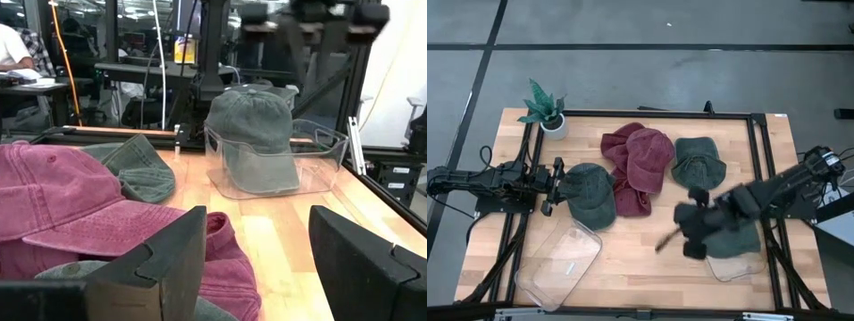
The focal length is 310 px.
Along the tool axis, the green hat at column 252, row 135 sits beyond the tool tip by 17 inches.
